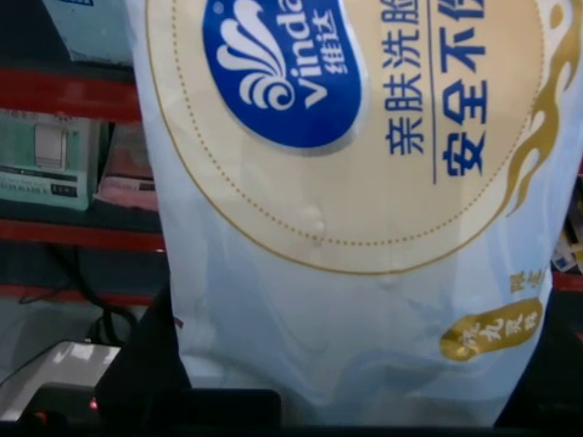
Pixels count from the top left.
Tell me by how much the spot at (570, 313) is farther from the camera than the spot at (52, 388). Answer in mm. 234
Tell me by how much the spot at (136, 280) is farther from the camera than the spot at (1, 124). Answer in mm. 375
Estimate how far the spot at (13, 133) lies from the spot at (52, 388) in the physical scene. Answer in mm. 554
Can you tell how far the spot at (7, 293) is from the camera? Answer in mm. 1037
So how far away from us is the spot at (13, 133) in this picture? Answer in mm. 693
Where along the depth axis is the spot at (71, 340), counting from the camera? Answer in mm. 1065
